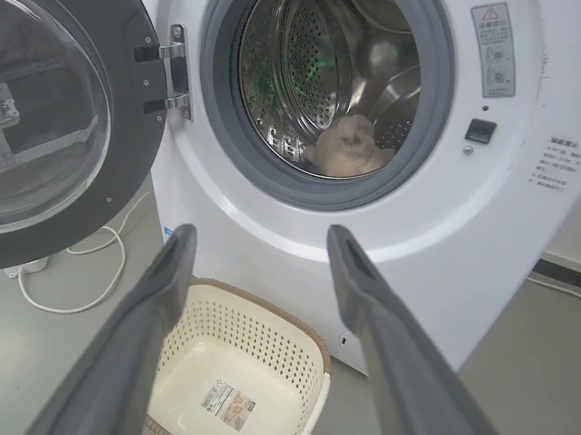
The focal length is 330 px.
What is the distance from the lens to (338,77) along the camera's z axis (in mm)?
751

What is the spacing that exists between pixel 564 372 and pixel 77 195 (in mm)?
920

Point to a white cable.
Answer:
(105, 294)

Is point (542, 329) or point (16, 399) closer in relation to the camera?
point (16, 399)

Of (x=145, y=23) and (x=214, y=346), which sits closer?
(x=145, y=23)

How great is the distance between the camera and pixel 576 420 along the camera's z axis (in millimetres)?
595

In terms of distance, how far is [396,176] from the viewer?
1.327 feet

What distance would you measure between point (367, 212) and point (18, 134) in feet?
1.399

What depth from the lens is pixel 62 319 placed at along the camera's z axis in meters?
0.647

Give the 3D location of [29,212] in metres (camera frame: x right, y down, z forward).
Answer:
(-0.313, -0.006, 0.350)

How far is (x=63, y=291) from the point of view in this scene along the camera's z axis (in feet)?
2.310

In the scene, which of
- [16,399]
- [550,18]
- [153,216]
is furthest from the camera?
[153,216]

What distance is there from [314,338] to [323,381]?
66 millimetres

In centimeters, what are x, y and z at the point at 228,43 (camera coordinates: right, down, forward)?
(-8.9, -25.0, 45.3)

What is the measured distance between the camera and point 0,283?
70.6 cm

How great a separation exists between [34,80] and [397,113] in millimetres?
652

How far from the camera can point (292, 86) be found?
79.8 cm

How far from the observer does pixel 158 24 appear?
451 millimetres
